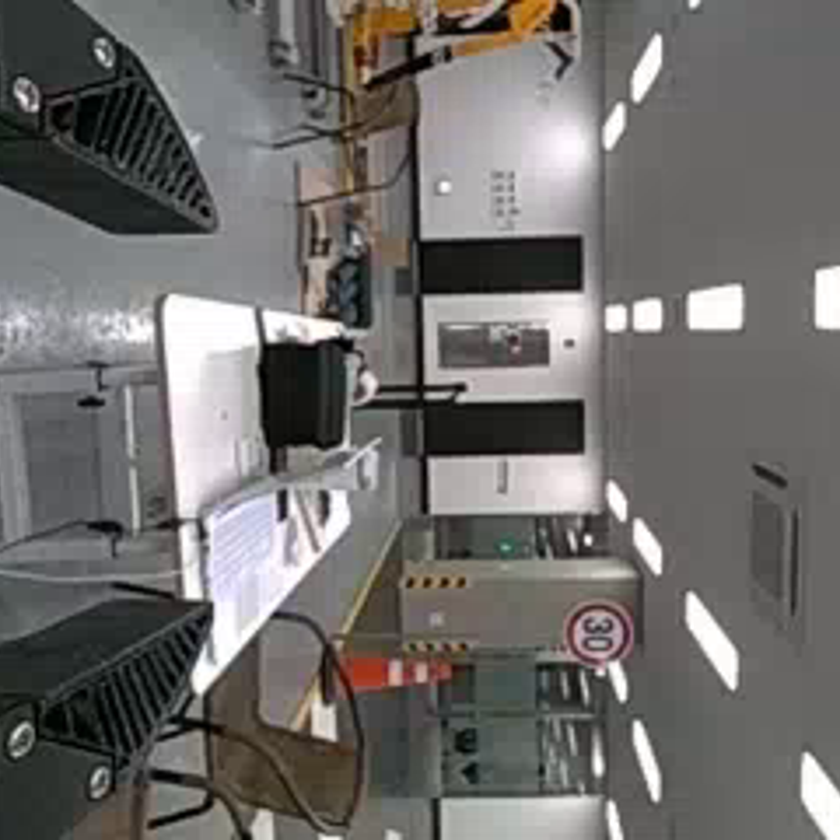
Suppose the orange traffic cone gets carried past the round sign to its far side. Would it go left or right across the image?

right

If the two vertical halves of the frame changed places, would the round sign be found to the right of the centre line?

no

